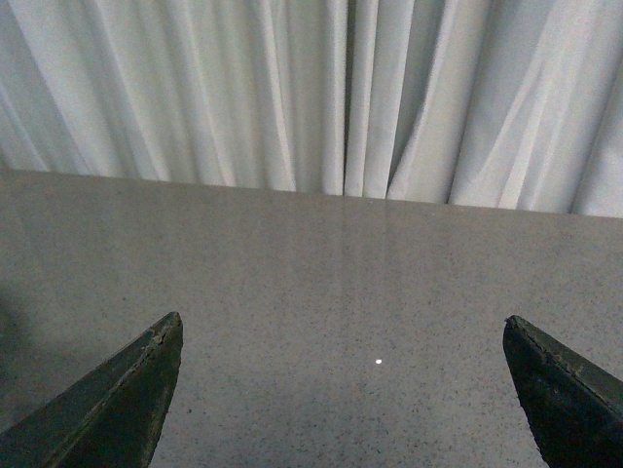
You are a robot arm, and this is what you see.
Input: the point at (321, 376) further than 800 mm from cam
Return a boolean.
Output: False
Input: the point at (444, 80) further than 400 mm from cam
Return a boolean.
Output: True
Input: the point at (475, 336) further than 200 mm from cam
Return a boolean.
Output: True
Input: the point at (561, 298) further than 740 mm from cam
Return a boolean.
Output: False
Input: the point at (373, 253) further than 300 mm from cam
Return a boolean.
Output: True
Input: the point at (31, 387) further than 200 mm from cam
Return a boolean.
Output: True
Input: What's the camera depth reading for the point at (499, 43) (mm)?
Output: 486
Input: how far is the point at (31, 387) from the point at (561, 298) in real life
I need it in mm.
Output: 569
